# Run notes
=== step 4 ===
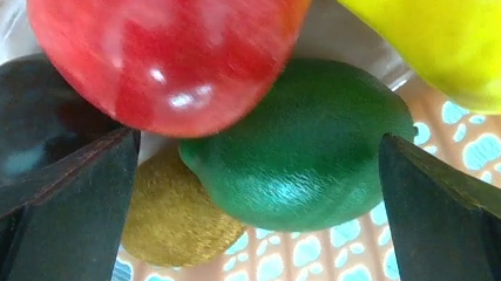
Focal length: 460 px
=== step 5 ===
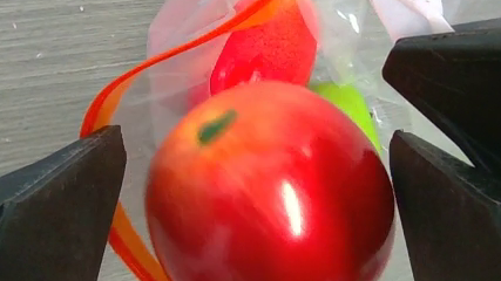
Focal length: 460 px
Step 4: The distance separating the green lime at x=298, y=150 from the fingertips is 14 mm.
